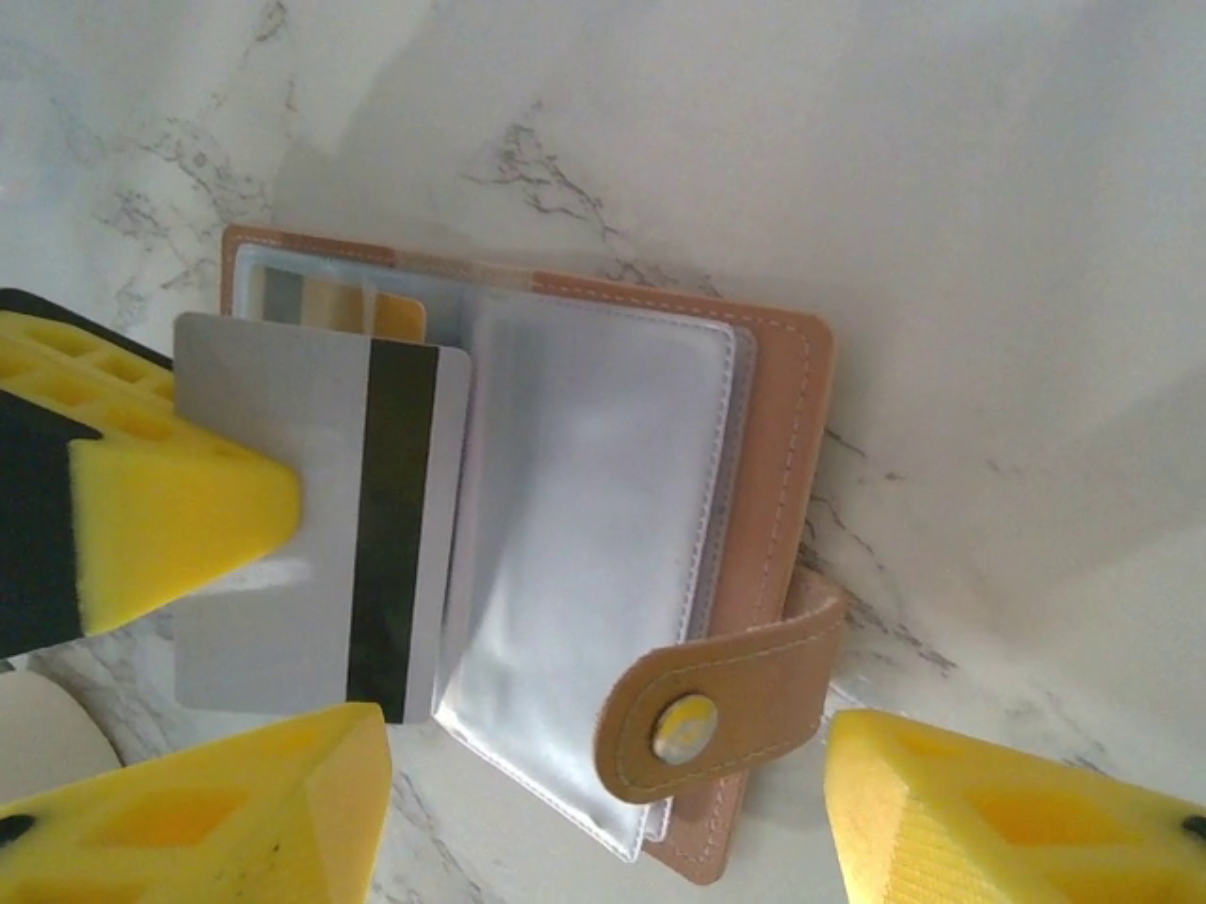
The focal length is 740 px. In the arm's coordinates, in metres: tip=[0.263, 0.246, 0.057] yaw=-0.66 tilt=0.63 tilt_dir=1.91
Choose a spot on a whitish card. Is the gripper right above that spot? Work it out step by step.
Whitish card: at (311, 509)
Spot straight below the gripper: (607, 744)
Offset right in the picture: about -0.079 m
Offset up in the picture: about 0.020 m
Picture right, in the arm's axes = (cos(yaw), sin(yaw)) = (cos(-0.66), sin(-0.66)) = (0.790, -0.613)
Picture up, in the arm's axes = (-sin(yaw), cos(yaw)) = (0.613, 0.790)
Move = offset right * picture right + offset up * picture up = -0.079 * (0.790, -0.613) + 0.020 * (0.613, 0.790) = (-0.050, 0.064) m
Goal = tip + move = (0.263, 0.246) + (-0.050, 0.064) = (0.213, 0.310) m
Distance to move = sqrt((-0.050)^2 + 0.064^2) = 0.081 m
Lined up (within 0.02 m)? 0.081 >= 0.02, so no
